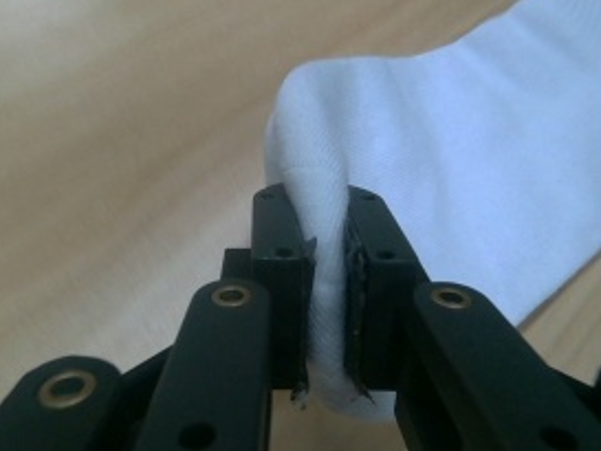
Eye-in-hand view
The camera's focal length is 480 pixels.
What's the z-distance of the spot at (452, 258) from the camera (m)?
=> 0.122
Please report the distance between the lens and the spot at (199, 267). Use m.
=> 0.135
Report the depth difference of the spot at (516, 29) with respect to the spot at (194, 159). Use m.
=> 0.037
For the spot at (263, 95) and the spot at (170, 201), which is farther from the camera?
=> spot at (263, 95)
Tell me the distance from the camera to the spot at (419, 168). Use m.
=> 0.132
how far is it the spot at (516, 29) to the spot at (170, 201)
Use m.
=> 0.146
